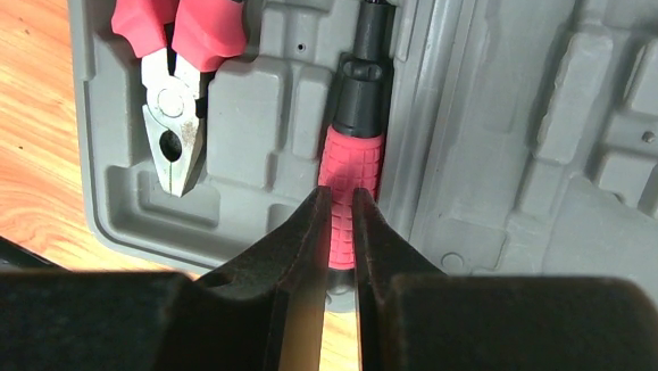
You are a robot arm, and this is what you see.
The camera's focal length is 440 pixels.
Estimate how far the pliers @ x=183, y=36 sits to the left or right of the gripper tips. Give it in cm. left by 5.2
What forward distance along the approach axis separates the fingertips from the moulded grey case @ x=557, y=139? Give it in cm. 0.9
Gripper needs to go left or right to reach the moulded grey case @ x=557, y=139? right
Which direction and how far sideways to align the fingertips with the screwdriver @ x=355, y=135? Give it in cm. right by 0.5
